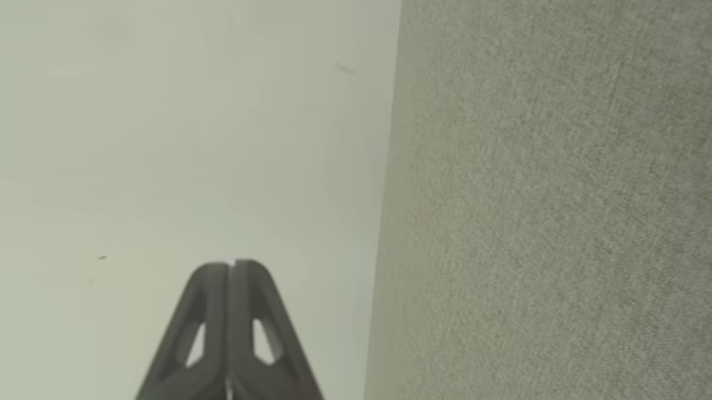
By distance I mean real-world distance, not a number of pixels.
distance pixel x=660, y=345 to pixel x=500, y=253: 101 mm
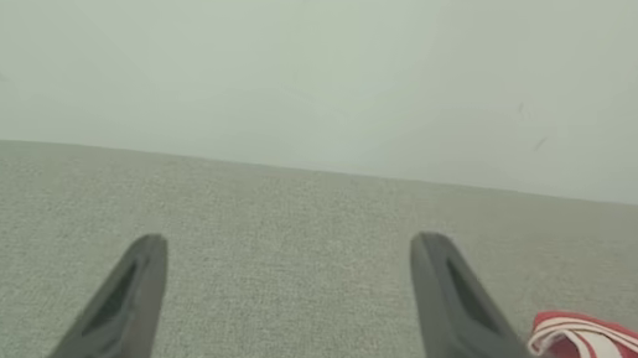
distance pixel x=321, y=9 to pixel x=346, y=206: 255 mm
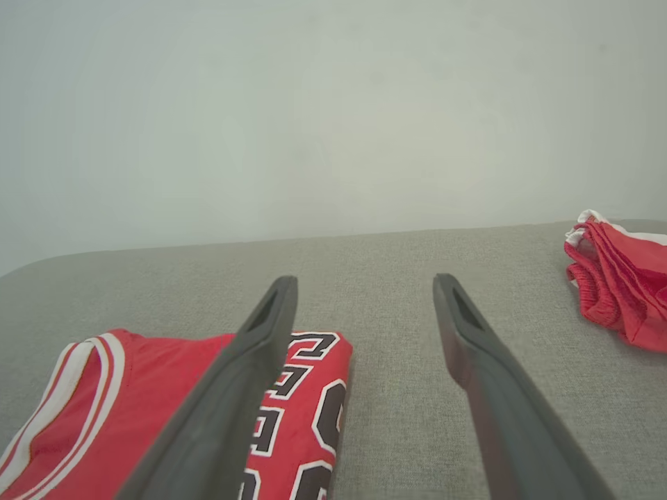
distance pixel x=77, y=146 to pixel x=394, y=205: 582 mm
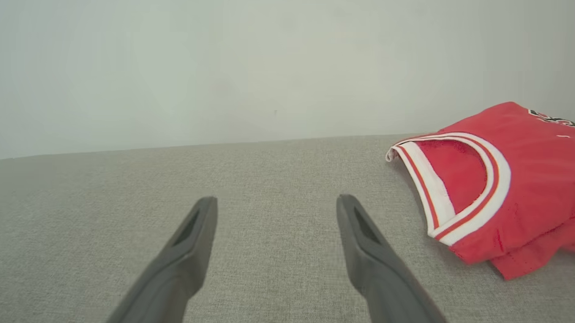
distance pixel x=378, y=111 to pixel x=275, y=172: 301 mm
